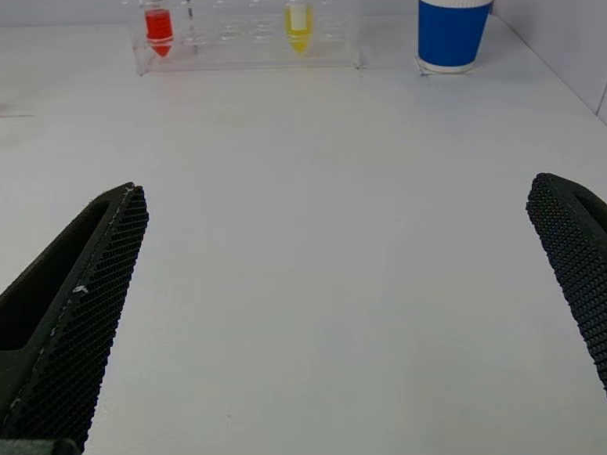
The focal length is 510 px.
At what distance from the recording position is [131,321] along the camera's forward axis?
27.9 cm

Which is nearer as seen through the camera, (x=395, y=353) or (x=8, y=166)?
(x=395, y=353)

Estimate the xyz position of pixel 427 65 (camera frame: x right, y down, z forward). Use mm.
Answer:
(126, -166, 518)

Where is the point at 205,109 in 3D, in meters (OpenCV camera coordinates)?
(-0.091, -0.110, 0.469)

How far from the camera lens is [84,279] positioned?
92 millimetres

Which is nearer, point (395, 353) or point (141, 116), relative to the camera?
point (395, 353)

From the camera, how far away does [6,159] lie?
412 millimetres

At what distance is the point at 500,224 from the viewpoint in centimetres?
33.7

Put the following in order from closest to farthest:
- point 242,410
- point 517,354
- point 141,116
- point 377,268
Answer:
point 242,410
point 517,354
point 377,268
point 141,116

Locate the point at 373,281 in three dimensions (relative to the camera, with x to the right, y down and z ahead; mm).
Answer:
(40, 31, 299)

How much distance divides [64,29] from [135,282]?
509mm

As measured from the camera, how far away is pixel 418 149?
409mm

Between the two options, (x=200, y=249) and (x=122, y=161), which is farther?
(x=122, y=161)

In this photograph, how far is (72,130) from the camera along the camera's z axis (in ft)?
1.465

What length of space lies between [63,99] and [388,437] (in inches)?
17.35

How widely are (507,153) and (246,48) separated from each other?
0.290 metres

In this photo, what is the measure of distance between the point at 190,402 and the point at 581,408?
0.592 ft

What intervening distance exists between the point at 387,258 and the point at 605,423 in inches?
5.41

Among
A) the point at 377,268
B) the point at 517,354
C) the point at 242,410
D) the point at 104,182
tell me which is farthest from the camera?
the point at 104,182

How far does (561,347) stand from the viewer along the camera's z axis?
261 mm

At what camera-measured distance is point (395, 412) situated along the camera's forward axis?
0.772ft

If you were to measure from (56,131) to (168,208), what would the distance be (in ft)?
0.550

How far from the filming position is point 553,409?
0.770 ft
